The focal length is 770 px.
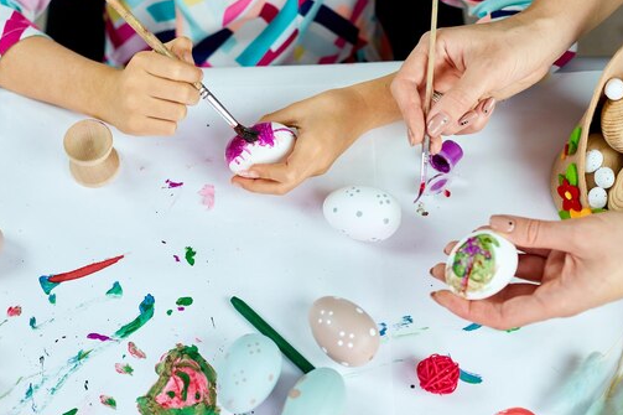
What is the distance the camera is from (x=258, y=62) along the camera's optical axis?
989 millimetres

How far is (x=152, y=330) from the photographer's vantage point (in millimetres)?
724

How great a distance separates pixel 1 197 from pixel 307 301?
1.07 ft

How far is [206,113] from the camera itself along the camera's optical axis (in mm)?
833

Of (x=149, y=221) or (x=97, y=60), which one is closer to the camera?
(x=149, y=221)

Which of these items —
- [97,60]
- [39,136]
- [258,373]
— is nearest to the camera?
[258,373]

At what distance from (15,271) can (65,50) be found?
249 mm

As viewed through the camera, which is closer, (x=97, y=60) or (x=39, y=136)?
(x=39, y=136)

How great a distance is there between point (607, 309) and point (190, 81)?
458 mm

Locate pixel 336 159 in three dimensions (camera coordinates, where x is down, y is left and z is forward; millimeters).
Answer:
(-51, -26, 811)

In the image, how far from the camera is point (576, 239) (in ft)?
2.12

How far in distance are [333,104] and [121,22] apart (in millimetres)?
341

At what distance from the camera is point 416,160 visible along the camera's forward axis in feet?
2.68

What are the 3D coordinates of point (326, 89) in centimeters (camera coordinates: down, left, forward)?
(-13, -2, 84)

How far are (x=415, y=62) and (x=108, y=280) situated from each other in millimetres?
366

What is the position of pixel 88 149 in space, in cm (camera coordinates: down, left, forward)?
(-6, 22, 77)

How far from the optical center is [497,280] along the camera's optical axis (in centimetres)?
67

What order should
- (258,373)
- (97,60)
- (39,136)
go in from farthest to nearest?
(97,60) > (39,136) > (258,373)

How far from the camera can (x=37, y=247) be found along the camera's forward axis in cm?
76

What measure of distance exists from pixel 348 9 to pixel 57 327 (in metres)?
0.54

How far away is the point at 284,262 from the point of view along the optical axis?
76cm

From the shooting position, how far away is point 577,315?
0.73 m
